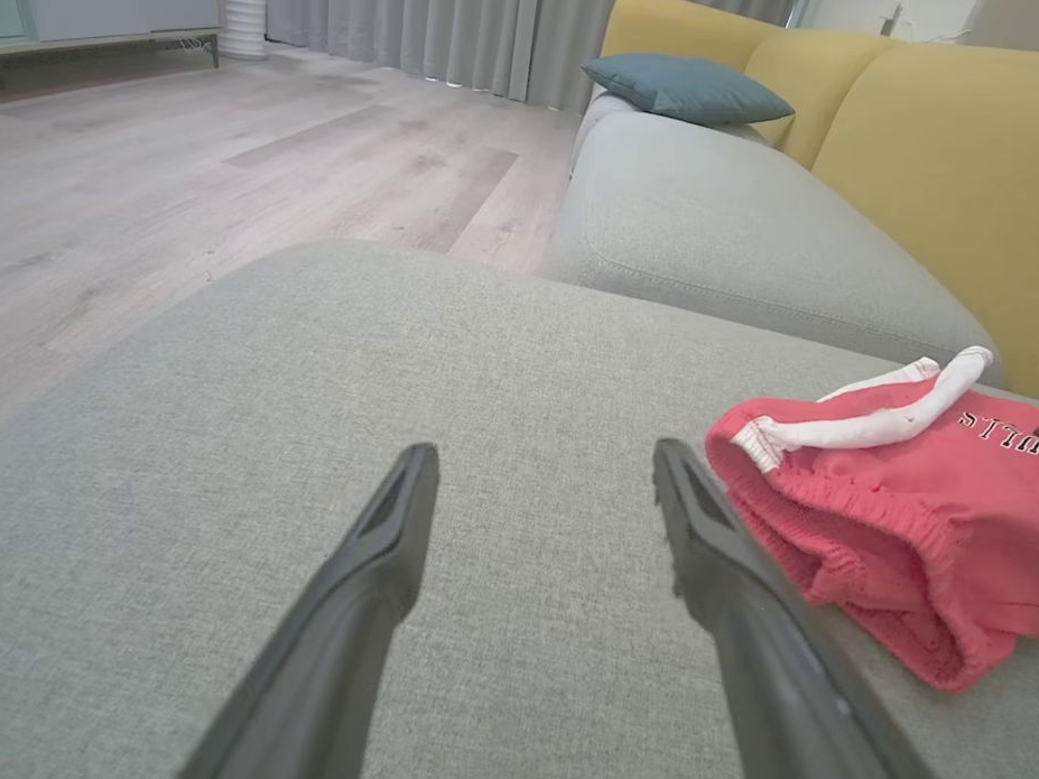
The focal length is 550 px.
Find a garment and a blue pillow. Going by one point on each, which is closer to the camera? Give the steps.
Garment: pixel (946, 521), depth ≈ 19.2 cm
Blue pillow: pixel (682, 87), depth ≈ 149.2 cm
Comparison: 19.2 < 149.2
Closer to the camera: garment
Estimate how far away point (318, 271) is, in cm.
38.7
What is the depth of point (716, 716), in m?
0.181
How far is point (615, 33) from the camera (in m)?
2.486
